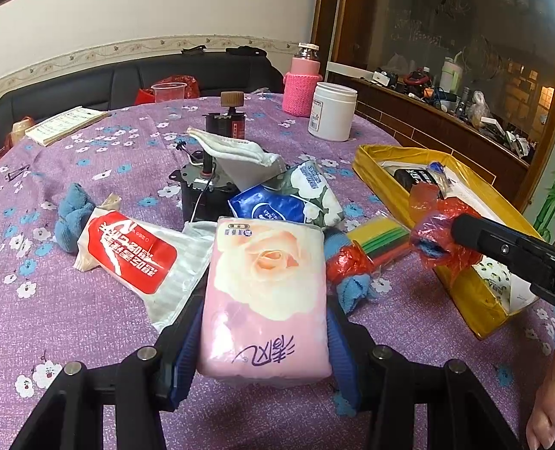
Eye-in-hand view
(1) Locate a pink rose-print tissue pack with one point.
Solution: x=266, y=287
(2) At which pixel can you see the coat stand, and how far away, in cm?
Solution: coat stand not visible
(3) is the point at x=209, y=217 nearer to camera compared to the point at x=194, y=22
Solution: yes
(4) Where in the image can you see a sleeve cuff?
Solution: no sleeve cuff in view
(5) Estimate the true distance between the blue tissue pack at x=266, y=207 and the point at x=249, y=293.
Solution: 9.2 cm
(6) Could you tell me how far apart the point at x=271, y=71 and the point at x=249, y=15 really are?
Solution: 47.7 cm
